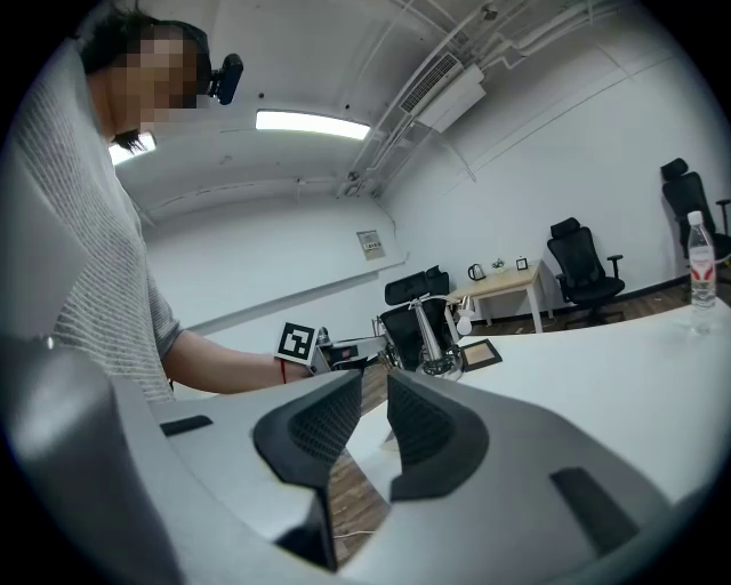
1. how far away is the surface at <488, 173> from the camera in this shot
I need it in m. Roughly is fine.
approx. 1.7 metres
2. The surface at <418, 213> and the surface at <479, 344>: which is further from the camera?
the surface at <418, 213>
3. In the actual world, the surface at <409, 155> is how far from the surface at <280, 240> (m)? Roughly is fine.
approx. 2.5 metres
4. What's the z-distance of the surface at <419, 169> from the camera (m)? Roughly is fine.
approx. 2.5 metres
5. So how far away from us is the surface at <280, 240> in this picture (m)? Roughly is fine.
approx. 2.4 metres
